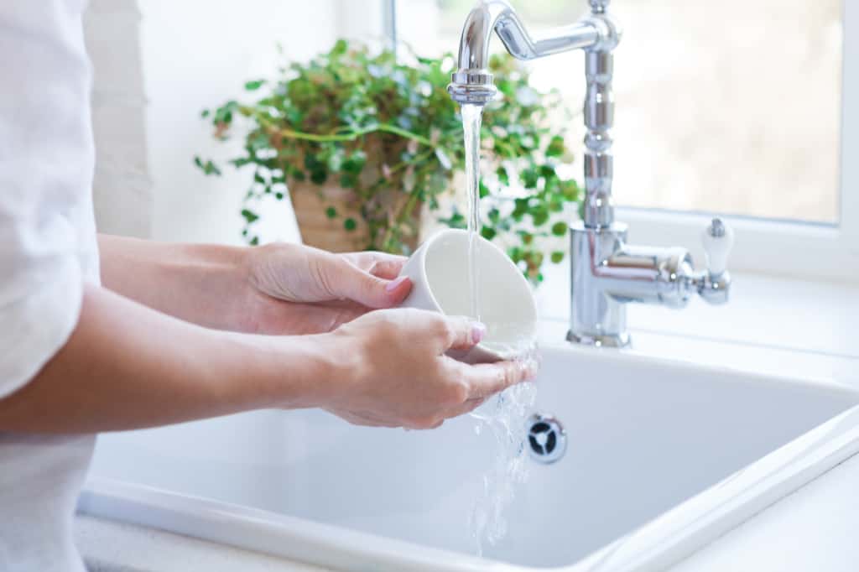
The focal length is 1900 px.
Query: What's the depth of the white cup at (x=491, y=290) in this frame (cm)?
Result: Approx. 135.6 cm.
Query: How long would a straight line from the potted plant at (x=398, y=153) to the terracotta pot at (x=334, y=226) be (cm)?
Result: Approx. 8.9 cm.
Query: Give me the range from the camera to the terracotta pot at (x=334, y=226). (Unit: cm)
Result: Approx. 171.9 cm.
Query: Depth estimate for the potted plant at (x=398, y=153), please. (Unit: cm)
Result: Approx. 170.2 cm.
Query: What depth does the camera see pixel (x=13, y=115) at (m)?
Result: Approx. 1.008 m.
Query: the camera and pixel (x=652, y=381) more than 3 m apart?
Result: No.
